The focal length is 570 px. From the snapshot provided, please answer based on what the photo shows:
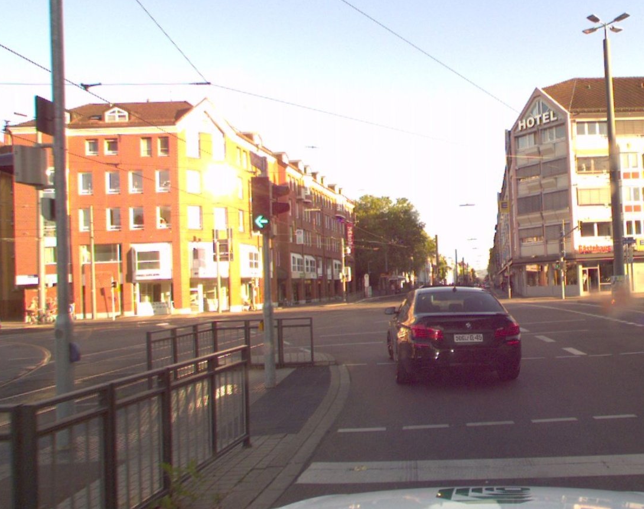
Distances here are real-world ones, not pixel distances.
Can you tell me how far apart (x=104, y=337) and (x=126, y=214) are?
34517 mm

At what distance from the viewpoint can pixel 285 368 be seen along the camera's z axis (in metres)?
10.9

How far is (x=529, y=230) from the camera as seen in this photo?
51971mm

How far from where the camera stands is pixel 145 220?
188 ft

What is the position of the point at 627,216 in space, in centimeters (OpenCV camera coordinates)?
(2722, -354, 4658)

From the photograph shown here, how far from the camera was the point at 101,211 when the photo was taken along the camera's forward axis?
58086 millimetres

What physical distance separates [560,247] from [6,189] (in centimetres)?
5604

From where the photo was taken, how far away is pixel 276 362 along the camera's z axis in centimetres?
1126

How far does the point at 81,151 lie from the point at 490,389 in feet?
187

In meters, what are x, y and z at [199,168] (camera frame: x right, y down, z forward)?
(-10.30, -7.79, 57.99)

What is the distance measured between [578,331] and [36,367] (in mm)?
13282

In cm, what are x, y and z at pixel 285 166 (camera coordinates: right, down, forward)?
(-356, -1050, 7373)

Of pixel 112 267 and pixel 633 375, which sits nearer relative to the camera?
pixel 633 375

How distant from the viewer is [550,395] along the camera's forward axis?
688cm

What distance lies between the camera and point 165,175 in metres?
60.5

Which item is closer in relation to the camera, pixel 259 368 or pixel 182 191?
pixel 259 368

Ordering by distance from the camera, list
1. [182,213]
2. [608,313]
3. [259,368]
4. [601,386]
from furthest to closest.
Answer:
1. [182,213]
2. [608,313]
3. [259,368]
4. [601,386]

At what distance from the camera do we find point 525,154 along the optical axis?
5283cm

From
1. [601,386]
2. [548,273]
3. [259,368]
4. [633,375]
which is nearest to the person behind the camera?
[601,386]

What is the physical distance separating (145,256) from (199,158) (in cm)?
999

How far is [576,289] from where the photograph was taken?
4808cm

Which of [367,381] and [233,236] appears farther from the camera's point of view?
[233,236]

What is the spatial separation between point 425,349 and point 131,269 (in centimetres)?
5286
